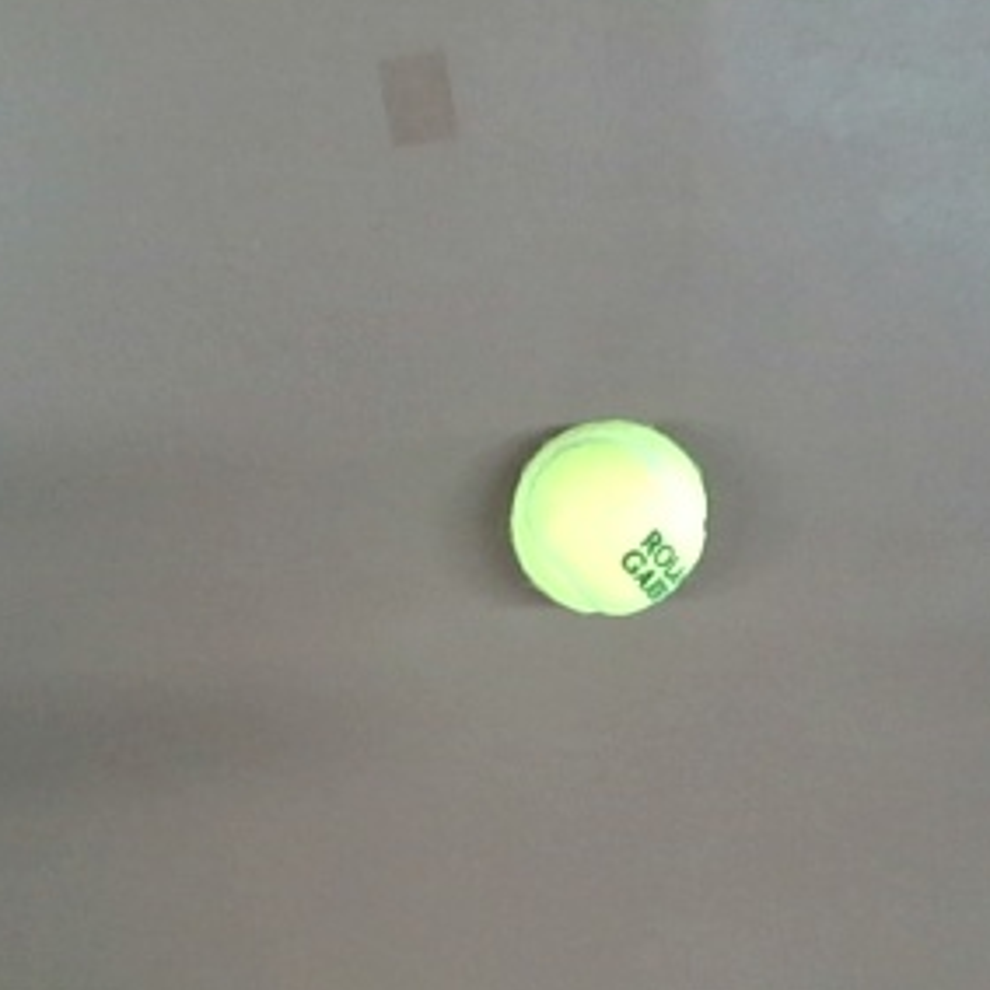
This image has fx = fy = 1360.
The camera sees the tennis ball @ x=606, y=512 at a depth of 462 millimetres.
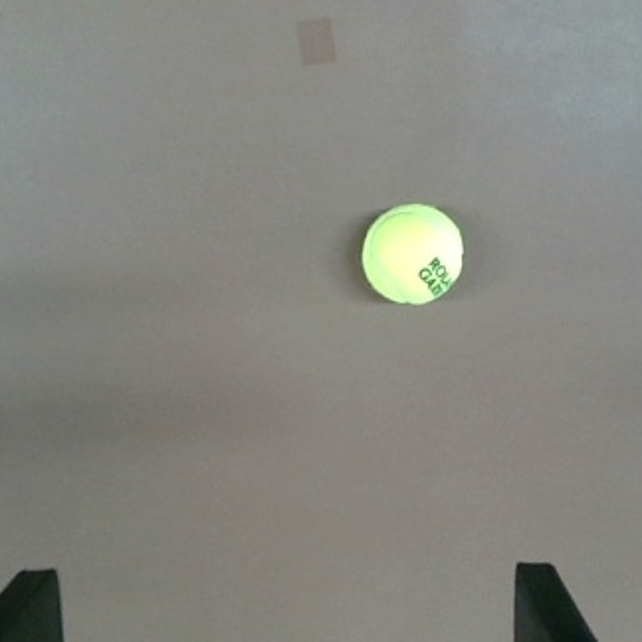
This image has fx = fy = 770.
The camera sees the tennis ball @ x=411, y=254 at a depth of 511 millimetres.
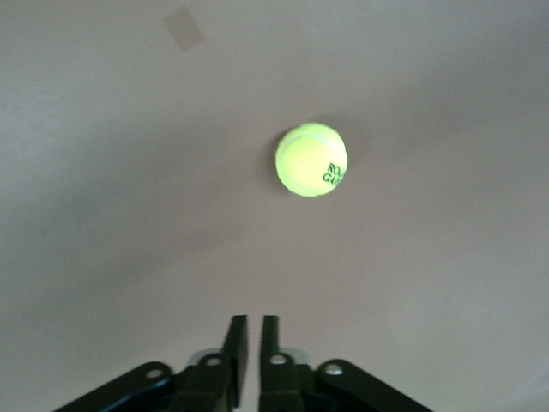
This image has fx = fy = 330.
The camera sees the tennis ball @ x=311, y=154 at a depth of 300 millimetres.
